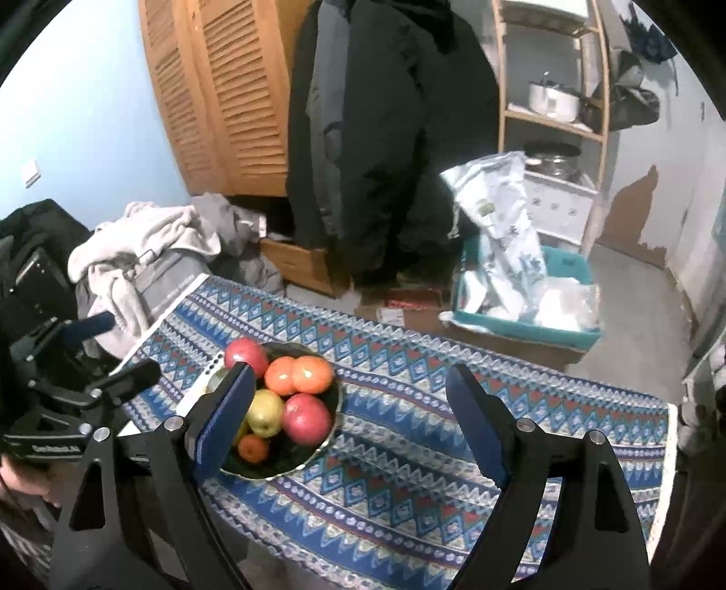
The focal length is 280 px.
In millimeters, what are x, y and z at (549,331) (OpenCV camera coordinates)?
(401, 77, 460)

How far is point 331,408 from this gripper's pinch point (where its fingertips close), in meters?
0.276

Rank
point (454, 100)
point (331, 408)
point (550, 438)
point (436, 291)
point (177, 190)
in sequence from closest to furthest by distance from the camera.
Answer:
point (550, 438) → point (331, 408) → point (454, 100) → point (436, 291) → point (177, 190)

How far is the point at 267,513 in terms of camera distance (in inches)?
11.25

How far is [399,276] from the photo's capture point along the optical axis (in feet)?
3.199

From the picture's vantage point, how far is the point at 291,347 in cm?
46.0

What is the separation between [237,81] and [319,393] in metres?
0.860

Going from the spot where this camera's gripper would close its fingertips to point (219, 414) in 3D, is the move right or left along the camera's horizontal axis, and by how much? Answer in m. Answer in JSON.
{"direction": "left", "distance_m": 0.045}

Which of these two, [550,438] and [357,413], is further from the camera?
[357,413]

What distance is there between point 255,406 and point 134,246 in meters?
0.540

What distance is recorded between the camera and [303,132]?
0.588 metres

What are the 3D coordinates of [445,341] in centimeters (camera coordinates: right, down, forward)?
(15.8, 8.0, 44.9)

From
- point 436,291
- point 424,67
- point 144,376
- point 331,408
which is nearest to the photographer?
point 144,376

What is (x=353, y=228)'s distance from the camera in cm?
62.9

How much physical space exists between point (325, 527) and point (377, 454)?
0.126 meters

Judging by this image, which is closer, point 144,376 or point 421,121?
point 144,376

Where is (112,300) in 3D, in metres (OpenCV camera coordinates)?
(-0.568, 0.016, 0.487)

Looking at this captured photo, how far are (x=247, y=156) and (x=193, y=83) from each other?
0.378 m

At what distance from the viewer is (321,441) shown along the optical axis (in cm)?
34.0

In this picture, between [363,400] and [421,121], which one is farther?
[421,121]

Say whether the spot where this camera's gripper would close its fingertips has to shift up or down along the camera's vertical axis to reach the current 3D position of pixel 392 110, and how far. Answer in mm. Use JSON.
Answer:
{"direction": "up", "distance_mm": 402}

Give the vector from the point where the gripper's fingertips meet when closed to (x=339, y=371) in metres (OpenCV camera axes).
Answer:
(-0.021, 0.096, 0.334)

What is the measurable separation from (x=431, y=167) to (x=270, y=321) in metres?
0.472

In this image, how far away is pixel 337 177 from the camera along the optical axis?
59.3 centimetres

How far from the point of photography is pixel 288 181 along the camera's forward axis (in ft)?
2.307

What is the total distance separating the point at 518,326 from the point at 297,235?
621 millimetres

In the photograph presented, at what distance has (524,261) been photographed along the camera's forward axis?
53.7 cm
